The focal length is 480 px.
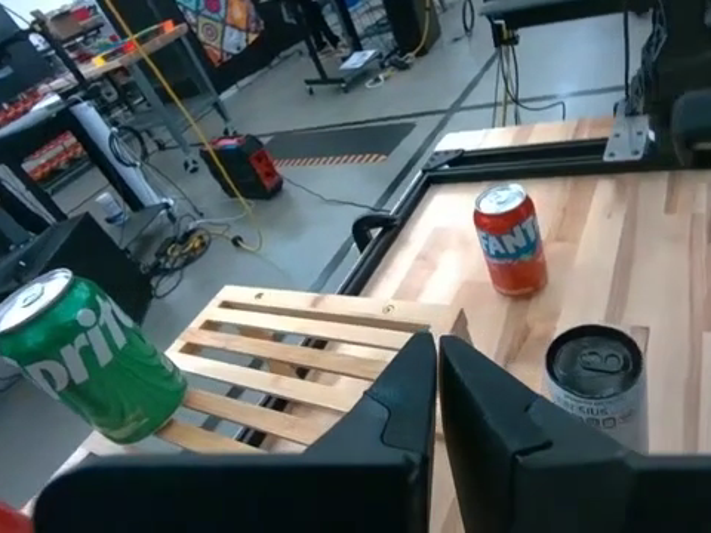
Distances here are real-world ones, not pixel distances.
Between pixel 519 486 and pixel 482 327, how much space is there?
49.4 centimetres

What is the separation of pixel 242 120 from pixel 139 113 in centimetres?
91.1

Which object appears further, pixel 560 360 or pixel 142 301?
pixel 142 301

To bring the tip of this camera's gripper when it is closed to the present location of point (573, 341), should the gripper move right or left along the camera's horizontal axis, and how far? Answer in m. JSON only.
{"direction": "right", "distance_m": 0.118}

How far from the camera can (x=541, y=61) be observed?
3296 millimetres

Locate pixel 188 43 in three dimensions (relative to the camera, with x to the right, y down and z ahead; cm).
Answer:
(-138.3, -186.3, 412.0)

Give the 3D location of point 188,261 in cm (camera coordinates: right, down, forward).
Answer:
(-98.0, -3.0, 292.5)

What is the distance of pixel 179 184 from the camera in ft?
13.021

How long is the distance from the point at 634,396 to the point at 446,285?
36.0cm

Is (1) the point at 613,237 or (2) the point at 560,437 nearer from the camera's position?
(2) the point at 560,437

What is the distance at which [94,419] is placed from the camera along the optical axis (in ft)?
1.087

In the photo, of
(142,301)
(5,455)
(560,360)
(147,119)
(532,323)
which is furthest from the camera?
(147,119)

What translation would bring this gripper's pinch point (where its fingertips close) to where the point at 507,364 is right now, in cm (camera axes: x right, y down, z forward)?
(13.8, 8.1, 37.4)

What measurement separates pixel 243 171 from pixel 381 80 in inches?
70.42

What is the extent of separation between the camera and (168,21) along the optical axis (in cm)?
396.5

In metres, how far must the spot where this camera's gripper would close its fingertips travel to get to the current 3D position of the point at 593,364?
0.207

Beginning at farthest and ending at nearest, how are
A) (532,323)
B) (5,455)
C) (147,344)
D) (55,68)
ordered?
(55,68)
(5,455)
(532,323)
(147,344)

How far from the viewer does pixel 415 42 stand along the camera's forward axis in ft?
14.490

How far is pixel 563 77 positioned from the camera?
2970 millimetres

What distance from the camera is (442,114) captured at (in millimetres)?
3199

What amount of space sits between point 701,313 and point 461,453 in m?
0.475

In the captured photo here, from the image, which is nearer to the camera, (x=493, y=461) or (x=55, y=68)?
(x=493, y=461)

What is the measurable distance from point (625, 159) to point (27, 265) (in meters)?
2.390

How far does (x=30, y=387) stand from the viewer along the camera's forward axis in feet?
8.120

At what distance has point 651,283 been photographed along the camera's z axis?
19.08 inches

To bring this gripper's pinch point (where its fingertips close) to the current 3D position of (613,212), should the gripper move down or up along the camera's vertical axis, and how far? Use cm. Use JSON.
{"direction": "up", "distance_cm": 9.0}

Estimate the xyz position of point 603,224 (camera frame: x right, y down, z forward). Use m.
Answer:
(0.313, -0.053, 0.581)
